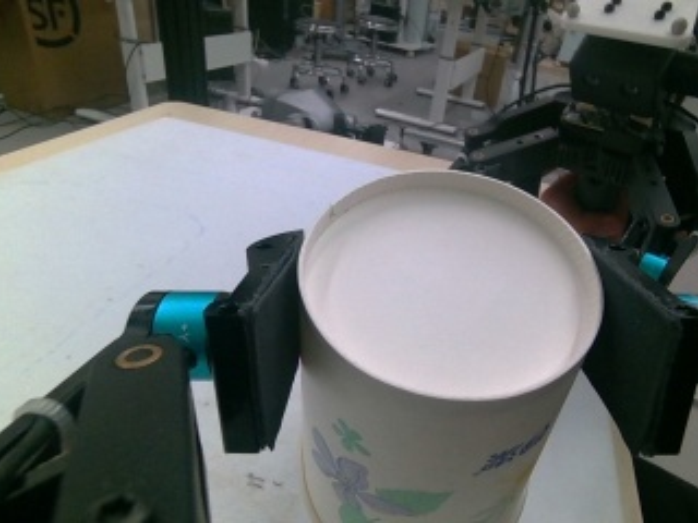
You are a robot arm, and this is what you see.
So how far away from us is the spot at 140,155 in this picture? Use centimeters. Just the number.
49.1

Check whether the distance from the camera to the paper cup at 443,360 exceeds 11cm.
no

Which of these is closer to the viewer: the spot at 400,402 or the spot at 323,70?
spot at 400,402

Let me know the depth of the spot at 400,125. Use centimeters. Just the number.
263.0

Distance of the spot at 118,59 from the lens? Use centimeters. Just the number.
248.3

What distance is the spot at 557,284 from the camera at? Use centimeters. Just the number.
8.9

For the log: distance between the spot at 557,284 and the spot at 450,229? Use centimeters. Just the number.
2.4

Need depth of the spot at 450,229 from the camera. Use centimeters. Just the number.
9.8

